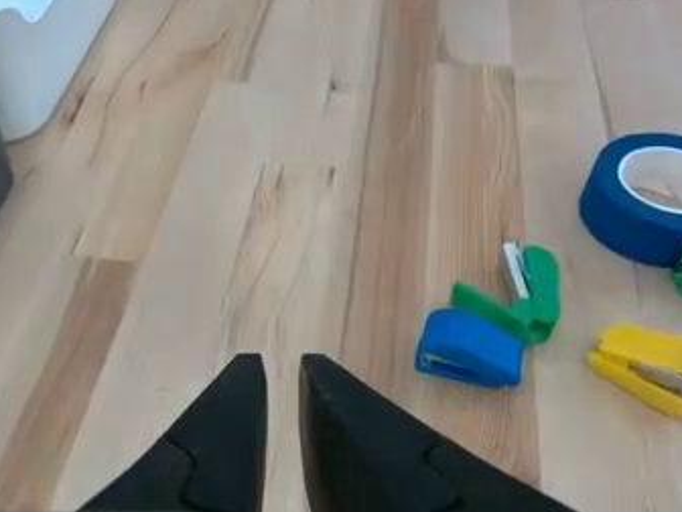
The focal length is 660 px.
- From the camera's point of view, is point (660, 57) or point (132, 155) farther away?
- Between point (132, 155) and point (660, 57), the object deeper in the scene is point (660, 57).
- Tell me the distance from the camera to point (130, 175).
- The range from the camera to point (130, 175) is 13.7 inches.
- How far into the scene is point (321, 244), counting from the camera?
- The camera sees point (321, 244) at a depth of 12.5 inches.
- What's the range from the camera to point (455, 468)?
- The camera sees point (455, 468) at a depth of 2.8 inches.
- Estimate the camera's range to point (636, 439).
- The camera is separated from point (636, 439) by 10.3 inches.
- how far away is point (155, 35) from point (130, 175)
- As the crow flies, point (130, 175) to point (155, 35) is 5.4 inches.
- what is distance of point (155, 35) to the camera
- The depth at point (155, 35) is 17.1 inches.
